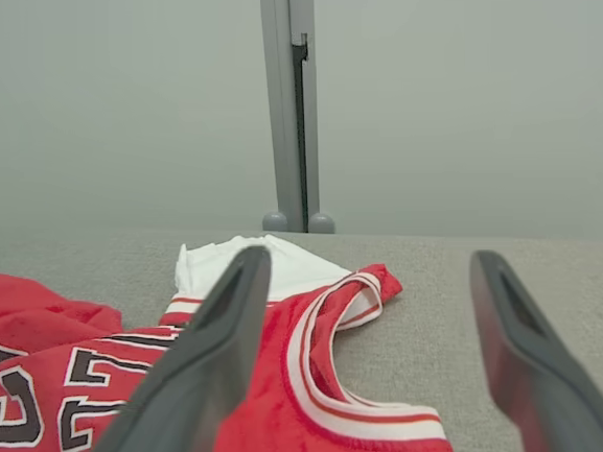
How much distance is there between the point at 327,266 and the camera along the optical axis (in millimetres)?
417

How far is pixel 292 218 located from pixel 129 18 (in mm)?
343

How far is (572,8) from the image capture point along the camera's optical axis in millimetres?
582

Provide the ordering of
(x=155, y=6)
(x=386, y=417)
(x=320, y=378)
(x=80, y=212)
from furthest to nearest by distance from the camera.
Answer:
(x=80, y=212) → (x=155, y=6) → (x=320, y=378) → (x=386, y=417)

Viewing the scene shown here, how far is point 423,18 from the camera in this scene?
0.622 metres

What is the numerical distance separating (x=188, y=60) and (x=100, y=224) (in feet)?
1.034

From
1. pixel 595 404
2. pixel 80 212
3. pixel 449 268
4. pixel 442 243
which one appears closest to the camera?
pixel 595 404

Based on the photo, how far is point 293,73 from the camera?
69.5cm

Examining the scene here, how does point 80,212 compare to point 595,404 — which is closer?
point 595,404

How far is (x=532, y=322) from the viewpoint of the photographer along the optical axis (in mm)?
83

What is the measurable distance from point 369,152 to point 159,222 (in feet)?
1.149

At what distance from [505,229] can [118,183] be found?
0.588 meters

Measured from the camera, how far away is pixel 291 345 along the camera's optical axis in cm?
31.2

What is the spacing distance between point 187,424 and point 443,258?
0.387 meters

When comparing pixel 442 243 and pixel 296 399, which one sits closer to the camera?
pixel 296 399

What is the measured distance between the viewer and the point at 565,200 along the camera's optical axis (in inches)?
27.42

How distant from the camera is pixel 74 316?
353mm

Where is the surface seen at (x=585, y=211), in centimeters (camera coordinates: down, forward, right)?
(-2.3, 69.8, 41.5)

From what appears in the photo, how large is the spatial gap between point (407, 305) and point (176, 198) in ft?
1.727

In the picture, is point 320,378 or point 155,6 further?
point 155,6

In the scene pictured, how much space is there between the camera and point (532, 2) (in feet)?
1.928

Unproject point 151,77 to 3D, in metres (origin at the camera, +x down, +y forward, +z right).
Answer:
(-0.201, 0.724, -0.202)

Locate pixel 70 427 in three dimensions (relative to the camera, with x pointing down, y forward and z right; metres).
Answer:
(0.095, 0.252, -0.108)
